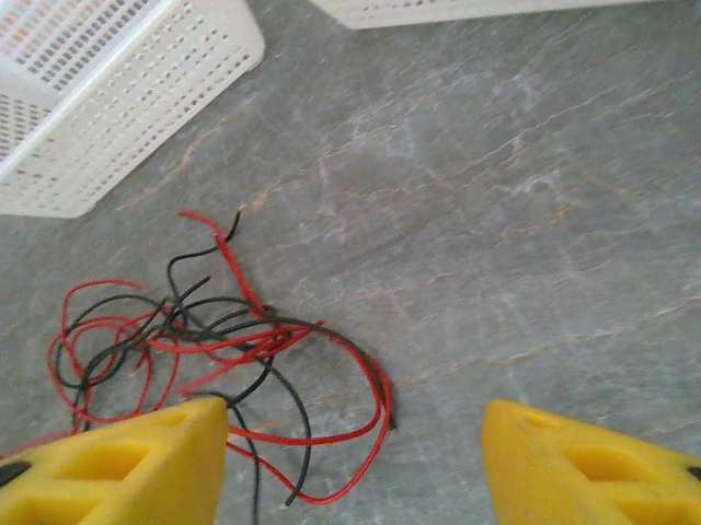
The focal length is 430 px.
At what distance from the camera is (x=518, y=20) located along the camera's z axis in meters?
0.28

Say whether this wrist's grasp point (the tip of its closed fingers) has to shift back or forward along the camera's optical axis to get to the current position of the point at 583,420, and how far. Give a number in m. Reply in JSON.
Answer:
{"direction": "forward", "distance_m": 0.111}

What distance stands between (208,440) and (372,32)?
333 mm

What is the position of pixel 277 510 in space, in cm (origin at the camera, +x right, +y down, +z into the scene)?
(-4.8, 15.6, 26.4)

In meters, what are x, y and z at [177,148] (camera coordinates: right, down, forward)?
(-0.171, -0.107, 0.411)

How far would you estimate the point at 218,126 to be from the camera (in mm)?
391

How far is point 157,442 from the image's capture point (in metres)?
0.07

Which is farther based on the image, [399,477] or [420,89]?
[420,89]

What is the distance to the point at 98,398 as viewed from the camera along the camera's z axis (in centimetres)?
36.8

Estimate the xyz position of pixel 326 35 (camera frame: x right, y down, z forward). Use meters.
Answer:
(-0.024, -0.188, 0.357)

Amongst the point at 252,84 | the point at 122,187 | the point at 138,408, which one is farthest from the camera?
the point at 122,187

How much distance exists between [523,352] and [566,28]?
19.9 cm

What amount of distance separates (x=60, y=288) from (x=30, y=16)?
11.83 inches

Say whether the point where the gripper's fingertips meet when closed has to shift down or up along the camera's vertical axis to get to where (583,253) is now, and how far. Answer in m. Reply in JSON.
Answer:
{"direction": "up", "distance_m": 0.038}

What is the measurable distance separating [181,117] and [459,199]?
27.5 cm

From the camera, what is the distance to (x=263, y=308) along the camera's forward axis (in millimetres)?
305

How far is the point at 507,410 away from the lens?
3.25 inches

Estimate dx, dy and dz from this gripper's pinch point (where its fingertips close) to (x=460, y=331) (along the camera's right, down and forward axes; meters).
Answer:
(0.059, 0.006, 0.149)

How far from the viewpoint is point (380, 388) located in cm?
25.3

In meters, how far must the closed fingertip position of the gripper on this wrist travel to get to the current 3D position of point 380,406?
0.17

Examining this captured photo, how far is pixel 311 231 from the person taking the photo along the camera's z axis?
31.0cm

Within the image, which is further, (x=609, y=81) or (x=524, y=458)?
(x=609, y=81)

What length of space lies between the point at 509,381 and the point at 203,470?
18.3cm

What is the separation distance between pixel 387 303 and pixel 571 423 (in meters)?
0.19

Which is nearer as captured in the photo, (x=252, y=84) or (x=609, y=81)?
(x=609, y=81)

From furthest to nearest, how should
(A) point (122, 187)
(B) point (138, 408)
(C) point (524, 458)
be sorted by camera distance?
(A) point (122, 187) > (B) point (138, 408) > (C) point (524, 458)

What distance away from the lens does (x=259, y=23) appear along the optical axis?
1.326ft
